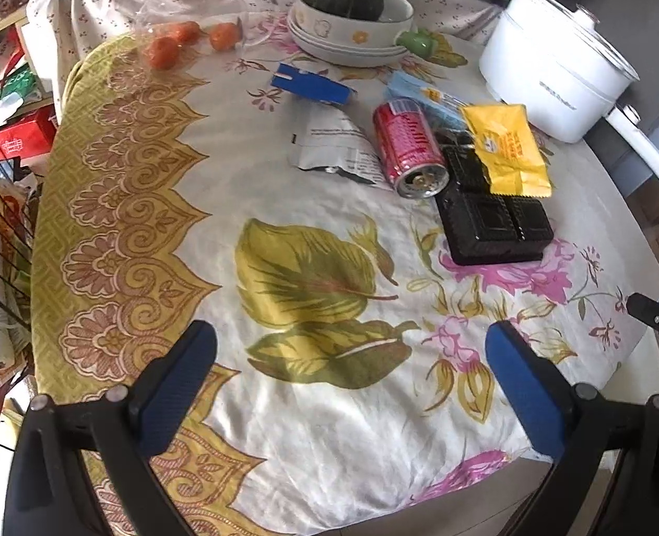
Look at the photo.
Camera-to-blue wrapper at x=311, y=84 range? Roughly 23.4 centimetres from the viewpoint.
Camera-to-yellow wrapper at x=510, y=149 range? Roughly 24.7 centimetres from the viewpoint.
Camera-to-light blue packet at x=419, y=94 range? Roughly 28.0 centimetres from the viewpoint.
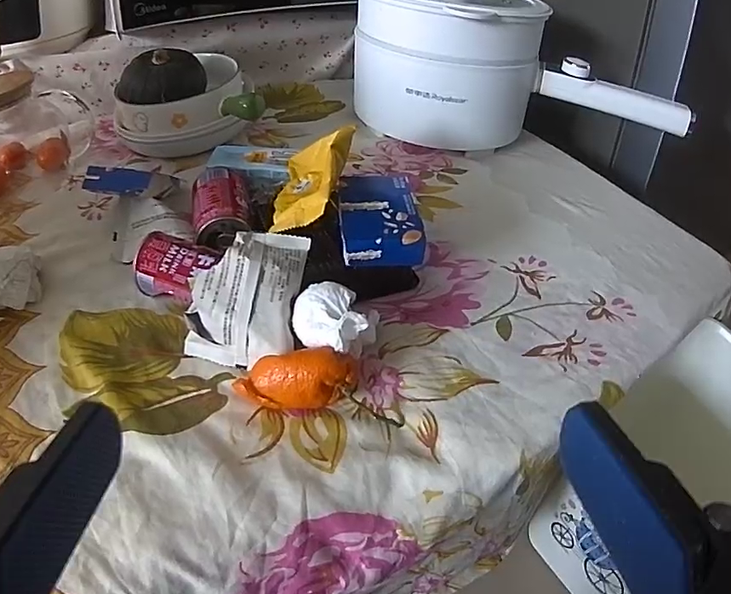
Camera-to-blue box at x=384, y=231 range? Roughly 36.5 centimetres from the viewpoint.
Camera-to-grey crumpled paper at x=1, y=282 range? Roughly 33.4 centimetres from the viewpoint.
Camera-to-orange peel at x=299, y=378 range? Roughly 30.7 centimetres from the viewpoint.
